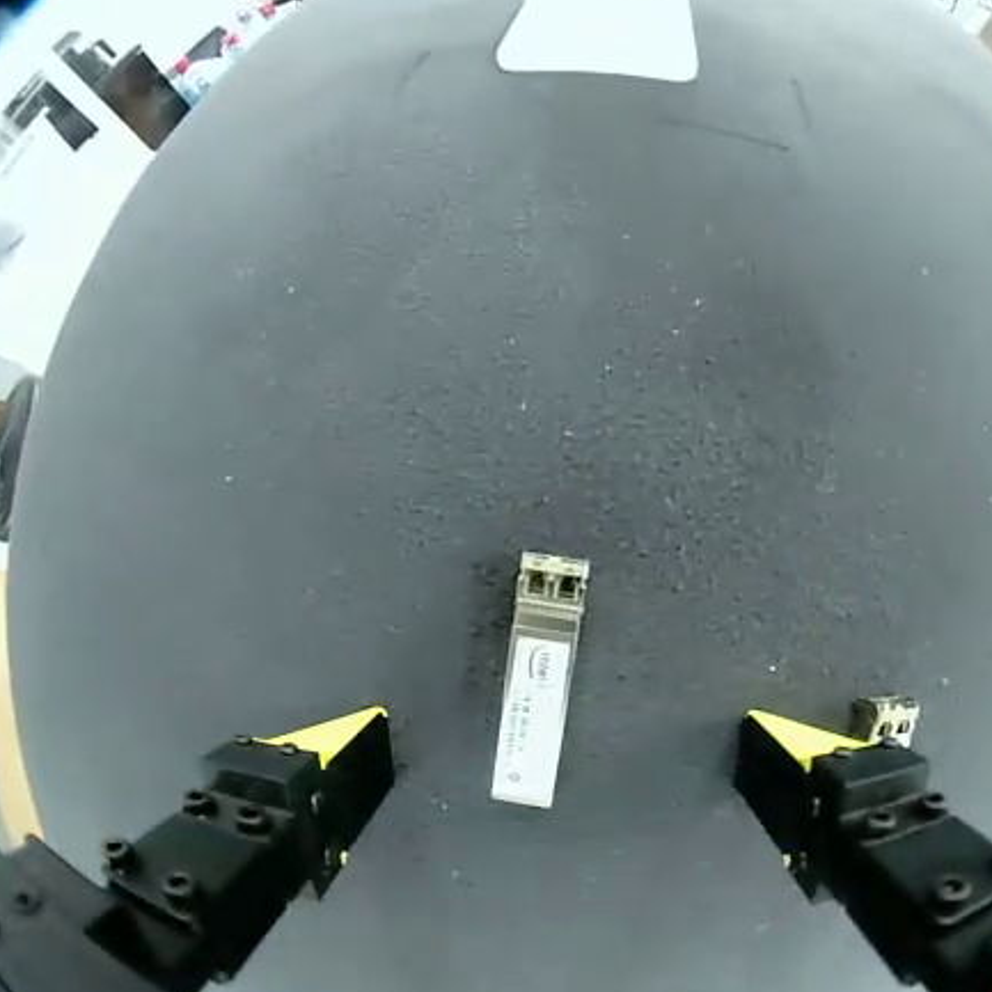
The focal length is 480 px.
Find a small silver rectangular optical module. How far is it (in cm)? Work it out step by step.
Pixel: (537, 718)
Edge pixels: (505, 676), (569, 684)
Apparent size = sqrt((569 - 505)^2 + (684 - 676)^2) = 64 px
Actual size: about 1.4 cm
Distance = focal length * actual size / apparent size = 480 * 1.4 / 64 = 10.5 cm
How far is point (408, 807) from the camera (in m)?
0.102
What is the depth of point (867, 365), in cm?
10.7
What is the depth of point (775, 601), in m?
0.103
